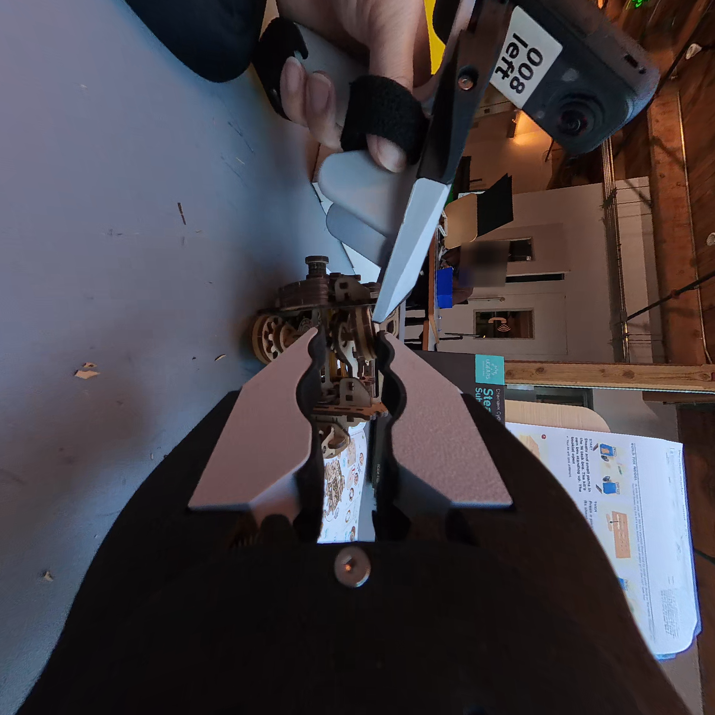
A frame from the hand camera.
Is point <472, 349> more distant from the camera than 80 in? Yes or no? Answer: yes
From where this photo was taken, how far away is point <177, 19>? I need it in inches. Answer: 4.4 in
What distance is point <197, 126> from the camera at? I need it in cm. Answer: 13.4 cm
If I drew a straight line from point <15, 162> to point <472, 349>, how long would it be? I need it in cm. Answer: 489.5 cm
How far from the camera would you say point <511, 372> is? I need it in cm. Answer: 260.4 cm
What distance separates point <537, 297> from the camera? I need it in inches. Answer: 175.4 in
